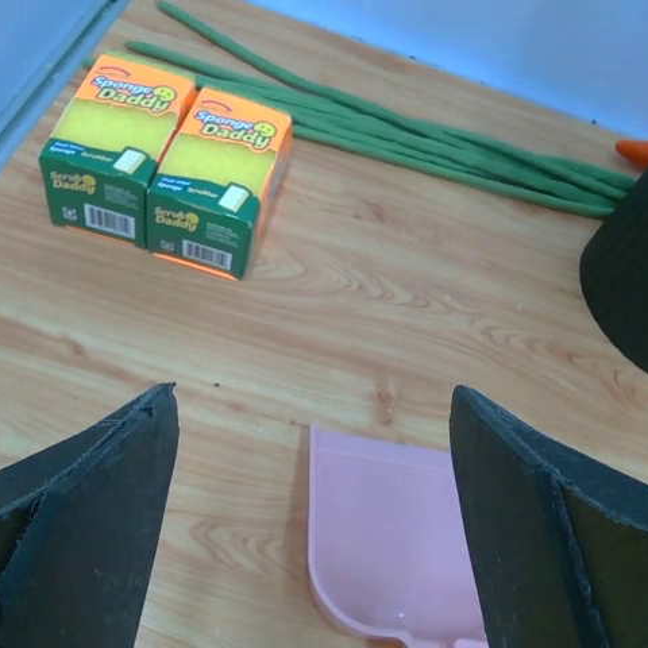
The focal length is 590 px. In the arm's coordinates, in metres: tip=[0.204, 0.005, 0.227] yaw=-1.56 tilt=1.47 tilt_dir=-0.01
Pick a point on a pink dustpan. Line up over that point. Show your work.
Pink dustpan: at (389, 560)
Spot straight below the gripper: (229, 569)
Error right in the image ~ 0.096 m
Error up in the image ~ 0.009 m
Image right, in the arm's axes = (cos(yaw), sin(yaw)) = (cos(-1.56), sin(-1.56)) = (0.011, -1.000)
Image up, in the arm's axes = (-sin(yaw), cos(yaw)) = (1.000, 0.011)
Move = error right * image right + error up * image up = 0.096 * (0.011, -1.000) + 0.009 * (1.000, 0.011) = (0.010, -0.096) m
Target = tip + move = (0.204, 0.005) + (0.010, -0.096) = (0.214, -0.091) m
Length of the move = sqrt(0.010**2 + (-0.096)**2) = 0.097 m
Lined up before moving (within 0.02 m)? 0.097 >= 0.02, so no
